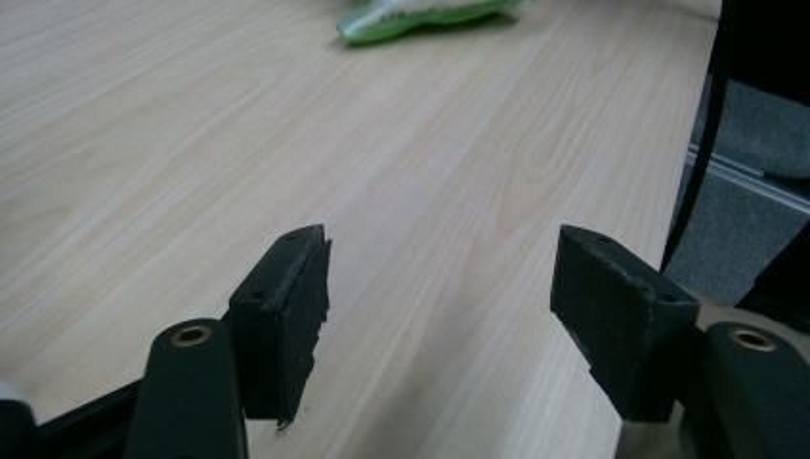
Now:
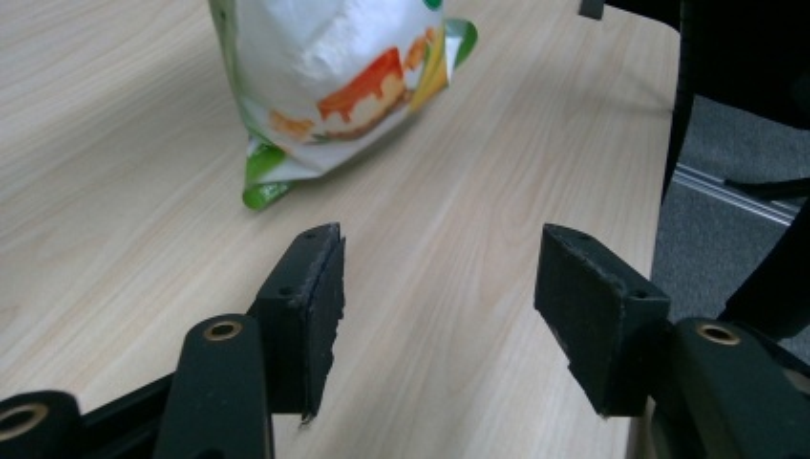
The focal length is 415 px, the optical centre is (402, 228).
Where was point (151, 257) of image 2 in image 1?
[188, 173]
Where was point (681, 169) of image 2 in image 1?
[716, 159]
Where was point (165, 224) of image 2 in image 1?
[201, 146]
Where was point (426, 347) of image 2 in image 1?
[444, 264]
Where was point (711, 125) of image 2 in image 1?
[753, 116]
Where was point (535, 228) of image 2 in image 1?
[557, 168]
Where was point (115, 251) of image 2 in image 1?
[155, 166]
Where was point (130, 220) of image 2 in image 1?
[170, 141]
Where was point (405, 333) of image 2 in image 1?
[424, 252]
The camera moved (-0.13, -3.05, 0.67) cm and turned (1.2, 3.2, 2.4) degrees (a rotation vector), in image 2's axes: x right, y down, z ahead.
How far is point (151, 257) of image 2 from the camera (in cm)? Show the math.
Same point in image 1: (188, 173)
Lens distortion: small
Without the rotation = (188, 173) rotated by (-1.2, -3.2, -2.4) degrees = (156, 190)
Parallax in y = 190 - 257 = -67 px
Pixels from centre = 190 - 228 = -38 px
Depth = (focal length * move down - pixels from centre * move ahead) / parallax = (415 * (-3.05) - (-38) * 0.67) / (-67) = (-1265.75 - (-25.46)) / (-67) = -1240.29 / (-67) = 18.5 cm
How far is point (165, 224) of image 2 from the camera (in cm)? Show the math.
Same point in image 1: (201, 146)
Lens distortion: small
Without the rotation = (201, 146) rotated by (-1.2, -3.2, -2.4) degrees = (169, 162)
Parallax in y = 162 - 224 = -62 px
Pixels from centre = 162 - 228 = -66 px
Depth = (focal length * move down - pixels from centre * move ahead) / parallax = (415 * (-3.05) - (-66) * 0.67) / (-62) = (-1265.75 - (-44.22)) / (-62) = -1221.53 / (-62) = 19.7 cm
